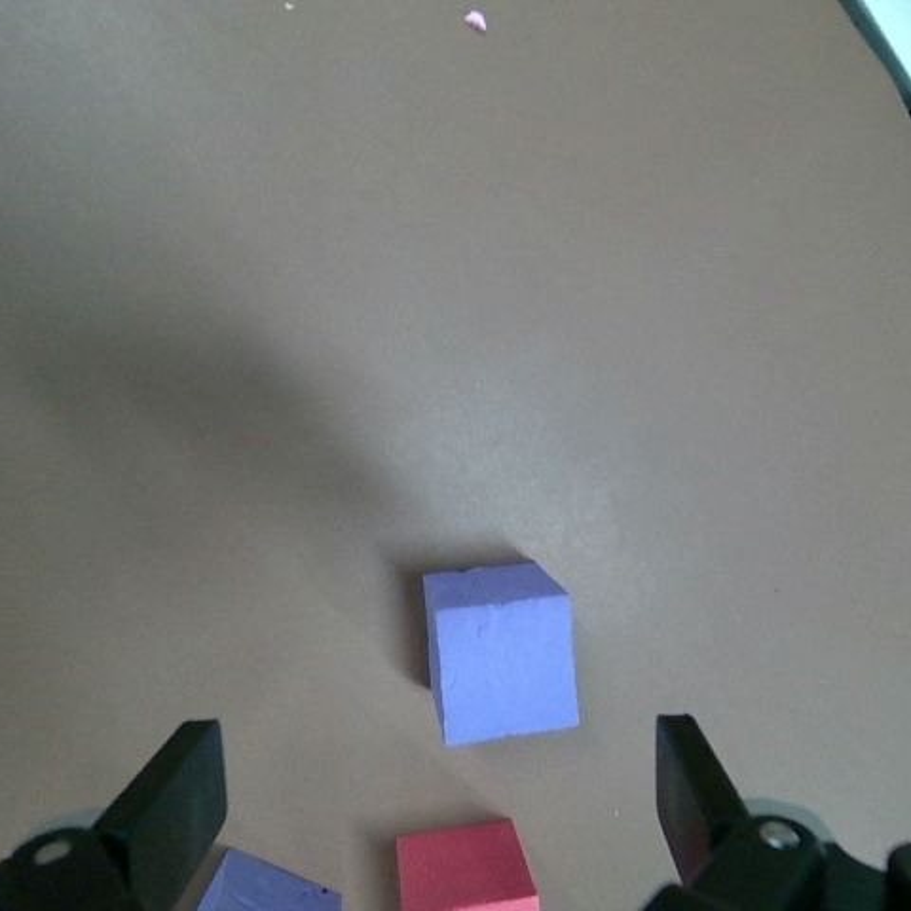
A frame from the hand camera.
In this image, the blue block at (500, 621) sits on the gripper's right.
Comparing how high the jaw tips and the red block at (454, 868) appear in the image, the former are higher.
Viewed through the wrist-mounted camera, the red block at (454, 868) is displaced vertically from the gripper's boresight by 15 cm down.
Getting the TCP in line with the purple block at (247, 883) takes 10 cm to the left and 16 cm down.
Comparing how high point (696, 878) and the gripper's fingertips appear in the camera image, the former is lower.
